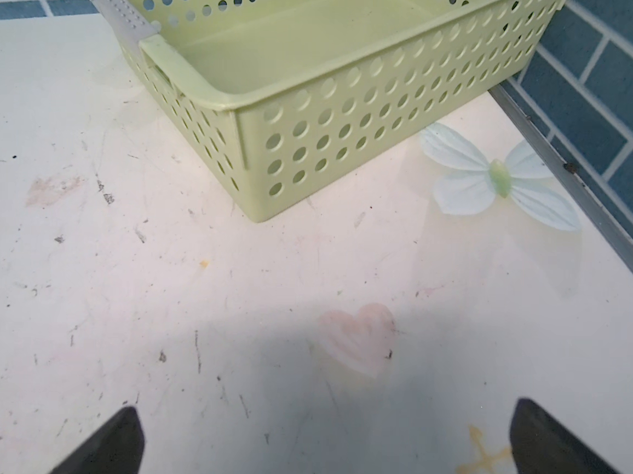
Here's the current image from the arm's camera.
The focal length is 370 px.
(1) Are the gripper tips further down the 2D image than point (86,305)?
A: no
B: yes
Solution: B
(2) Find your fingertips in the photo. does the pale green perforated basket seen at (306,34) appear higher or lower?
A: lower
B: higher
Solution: B
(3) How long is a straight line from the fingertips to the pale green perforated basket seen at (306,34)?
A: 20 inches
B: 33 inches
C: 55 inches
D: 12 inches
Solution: D
